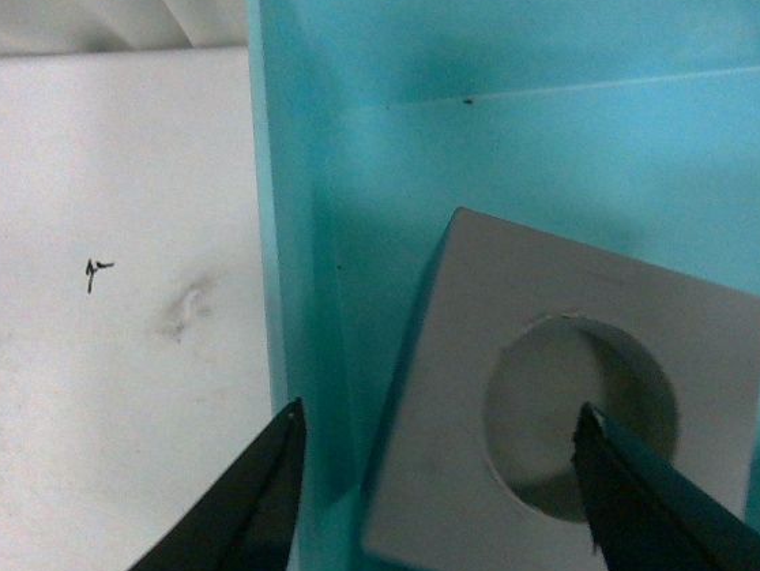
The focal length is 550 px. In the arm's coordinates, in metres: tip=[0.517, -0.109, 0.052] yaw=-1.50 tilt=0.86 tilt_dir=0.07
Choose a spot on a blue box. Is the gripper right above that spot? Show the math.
Blue box: pixel (620, 106)
Spot straight below the gripper: (413, 425)
Error right in the picture ≈ 0.101 m
Error up in the picture ≈ 0.148 m
Picture right, in the arm's axes = (cos(yaw), sin(yaw)) = (cos(-1.50), sin(-1.50)) = (0.071, -0.997)
Picture up, in the arm's axes = (-sin(yaw), cos(yaw)) = (0.997, 0.071)
Move = error right × picture right + error up × picture up = 0.101 × (0.071, -0.997) + 0.148 × (0.997, 0.071) = (0.155, -0.090) m
Goal = tip + move = (0.517, -0.109) + (0.155, -0.090) = (0.672, -0.199) m
Distance to move = √(0.155² + (-0.090)²) = 0.179 m
Lined up (within 0.02 m)? 0.179 ≥ 0.02, so no
